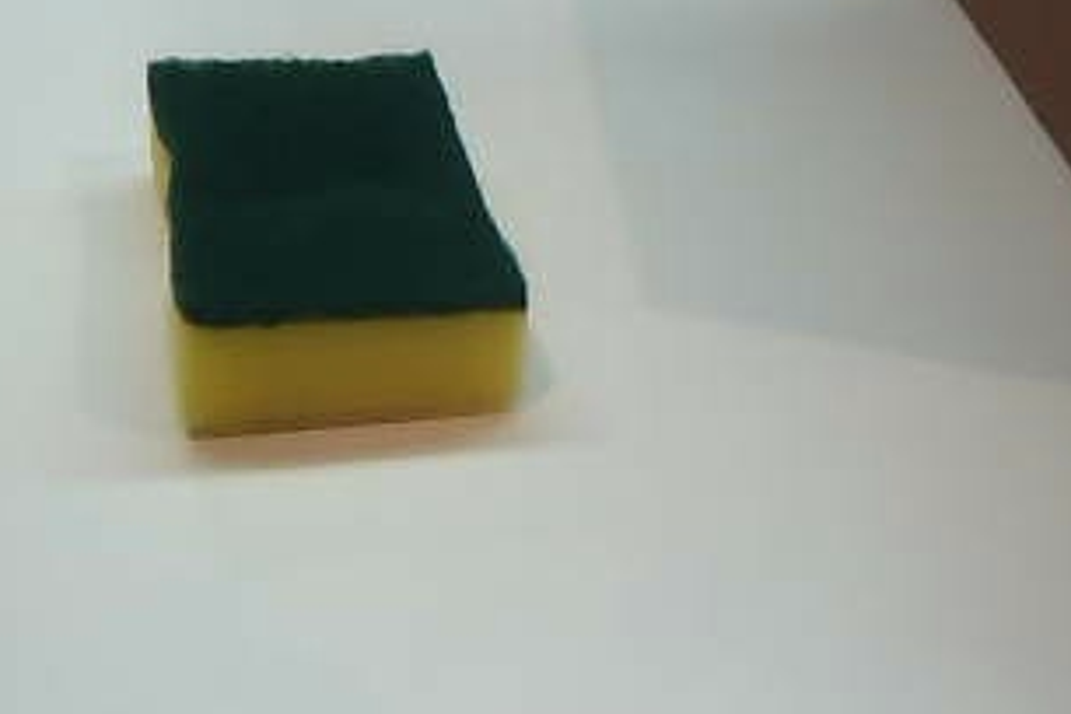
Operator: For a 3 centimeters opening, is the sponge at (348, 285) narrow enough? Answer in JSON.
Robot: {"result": false}
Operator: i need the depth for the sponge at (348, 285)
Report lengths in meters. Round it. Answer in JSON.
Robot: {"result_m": 0.31}
